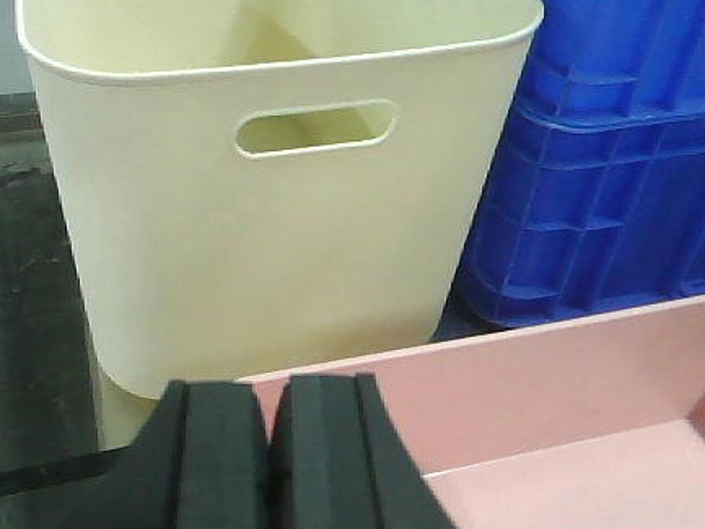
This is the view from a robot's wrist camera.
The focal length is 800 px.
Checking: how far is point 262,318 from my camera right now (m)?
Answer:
It's 0.458 metres away.
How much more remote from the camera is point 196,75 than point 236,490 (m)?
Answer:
Around 0.249 metres deeper.
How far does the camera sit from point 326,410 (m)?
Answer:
0.100 metres.
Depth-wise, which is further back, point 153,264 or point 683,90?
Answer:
Looks like point 683,90.
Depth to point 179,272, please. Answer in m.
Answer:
Looks like 0.414 metres.
